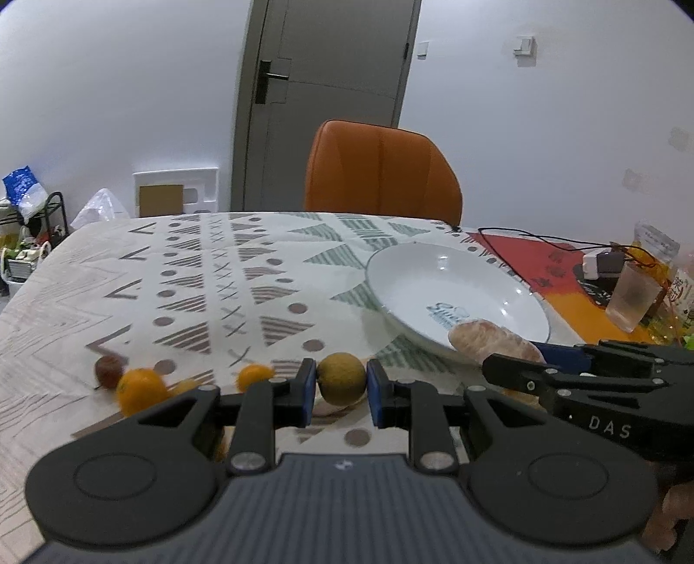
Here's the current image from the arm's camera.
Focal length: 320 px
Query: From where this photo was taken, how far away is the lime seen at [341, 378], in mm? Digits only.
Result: 139
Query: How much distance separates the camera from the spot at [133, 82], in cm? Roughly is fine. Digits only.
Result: 106
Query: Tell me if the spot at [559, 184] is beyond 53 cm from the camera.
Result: Yes.
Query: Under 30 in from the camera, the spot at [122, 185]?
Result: No.
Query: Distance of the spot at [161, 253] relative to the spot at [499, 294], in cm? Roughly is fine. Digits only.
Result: 42
